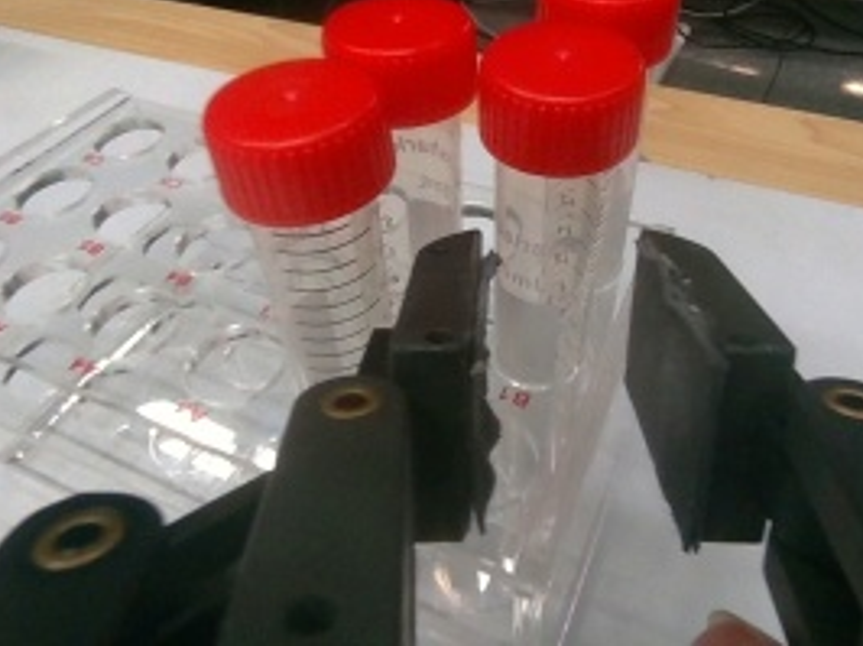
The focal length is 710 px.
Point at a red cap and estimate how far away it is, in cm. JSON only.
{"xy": [296, 131], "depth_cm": 7.5}
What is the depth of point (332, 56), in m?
0.09
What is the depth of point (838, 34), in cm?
167.7
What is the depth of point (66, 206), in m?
0.16
